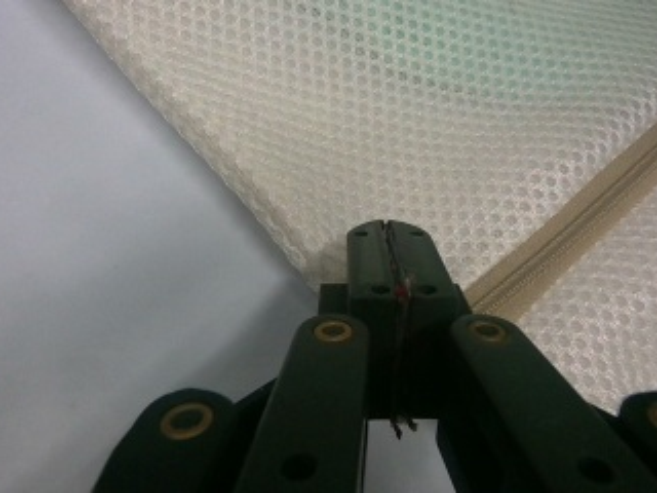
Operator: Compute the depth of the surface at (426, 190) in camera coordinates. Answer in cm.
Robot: It's roughly 12.7 cm from the lens.
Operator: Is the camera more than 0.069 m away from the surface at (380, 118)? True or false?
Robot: True
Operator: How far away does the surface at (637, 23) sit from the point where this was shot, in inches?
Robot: Somewhere near 6.3 in.
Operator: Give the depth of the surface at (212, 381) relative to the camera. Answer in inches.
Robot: The camera is 4.1 in from the surface at (212, 381).
